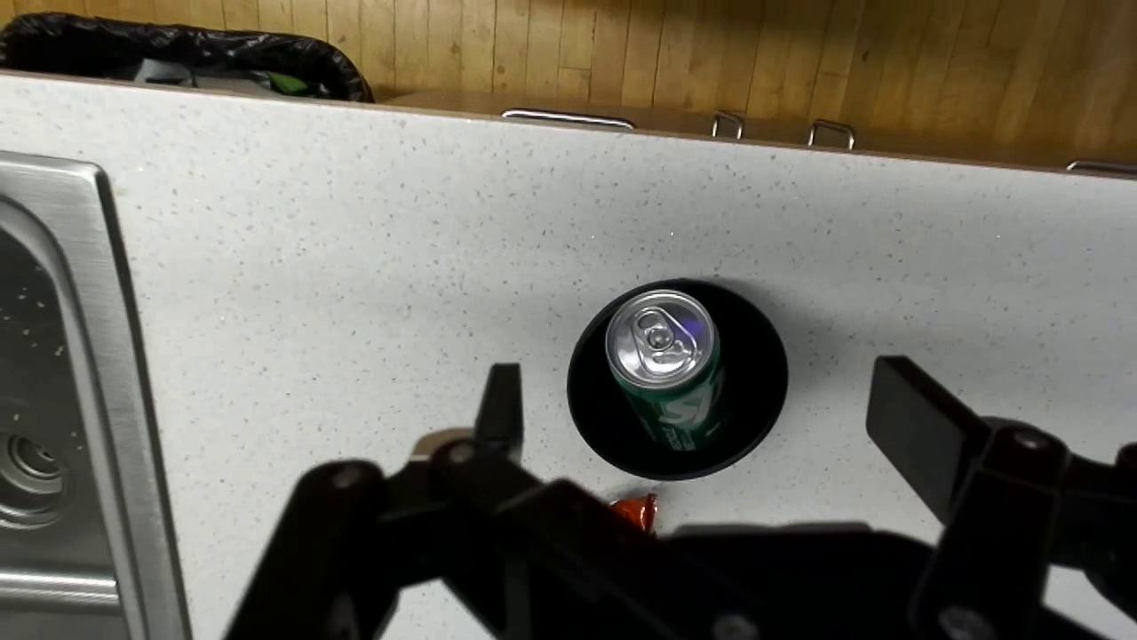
Question: Of the left or right border of the picture, which does the black plastic liner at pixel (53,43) sit away from?
Answer: Right

Question: Would the right arm have the shorter reach to the black plastic liner, if arms stood at the photo's left and right edges?
Answer: No

